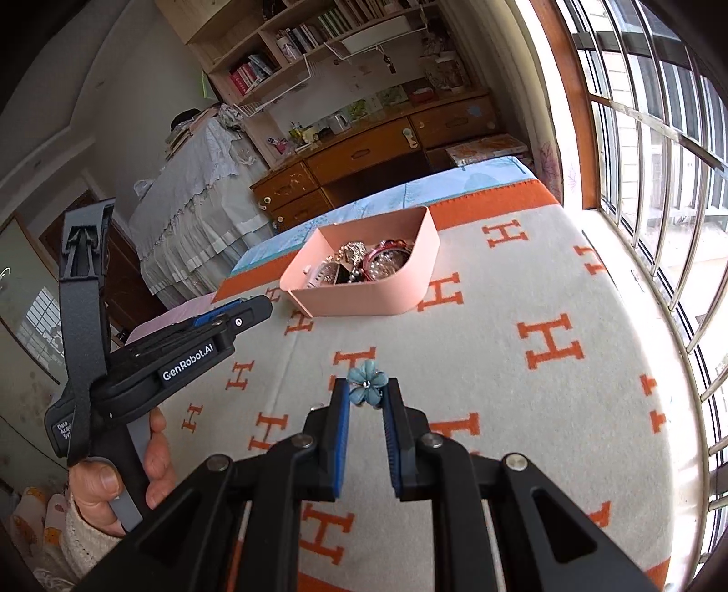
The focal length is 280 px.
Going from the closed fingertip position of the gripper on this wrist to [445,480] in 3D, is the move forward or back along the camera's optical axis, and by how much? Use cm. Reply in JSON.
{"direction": "back", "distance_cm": 7.3}

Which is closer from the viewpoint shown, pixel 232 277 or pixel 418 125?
pixel 232 277

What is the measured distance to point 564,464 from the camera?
119 mm

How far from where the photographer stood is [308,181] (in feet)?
3.79

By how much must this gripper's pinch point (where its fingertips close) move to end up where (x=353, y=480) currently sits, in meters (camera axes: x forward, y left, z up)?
(0.051, 0.010, -0.087)

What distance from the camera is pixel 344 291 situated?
0.27 metres

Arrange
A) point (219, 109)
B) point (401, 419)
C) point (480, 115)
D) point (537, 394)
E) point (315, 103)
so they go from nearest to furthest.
point (401, 419), point (537, 394), point (480, 115), point (219, 109), point (315, 103)

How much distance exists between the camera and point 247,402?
0.952 feet

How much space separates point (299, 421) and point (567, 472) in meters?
0.22

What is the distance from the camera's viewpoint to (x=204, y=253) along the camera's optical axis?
1468 millimetres

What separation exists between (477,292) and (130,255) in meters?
3.73

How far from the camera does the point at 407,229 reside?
335 mm

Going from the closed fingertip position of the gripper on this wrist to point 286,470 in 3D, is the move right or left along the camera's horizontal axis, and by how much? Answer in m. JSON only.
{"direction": "left", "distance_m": 0.021}

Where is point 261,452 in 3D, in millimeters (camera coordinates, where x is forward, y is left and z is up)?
(234, 101, -136)

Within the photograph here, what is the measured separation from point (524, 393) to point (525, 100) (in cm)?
67.3

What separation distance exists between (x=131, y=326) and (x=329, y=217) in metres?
3.20

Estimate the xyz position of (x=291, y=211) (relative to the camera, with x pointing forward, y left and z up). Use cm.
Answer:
(129.7, 36.7, 51.1)

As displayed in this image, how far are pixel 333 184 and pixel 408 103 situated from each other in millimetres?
560

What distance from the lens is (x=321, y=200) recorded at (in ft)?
4.03

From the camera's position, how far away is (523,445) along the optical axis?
5.63 inches

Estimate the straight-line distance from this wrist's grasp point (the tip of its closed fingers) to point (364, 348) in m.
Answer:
0.14

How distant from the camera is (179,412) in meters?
0.35

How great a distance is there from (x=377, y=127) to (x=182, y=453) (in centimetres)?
115.2

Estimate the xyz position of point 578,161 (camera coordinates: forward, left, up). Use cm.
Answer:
(47.3, -54.9, 38.9)

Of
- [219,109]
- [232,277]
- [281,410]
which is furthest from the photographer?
[219,109]

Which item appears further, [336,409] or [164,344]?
[164,344]

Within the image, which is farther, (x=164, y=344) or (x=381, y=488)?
(x=381, y=488)
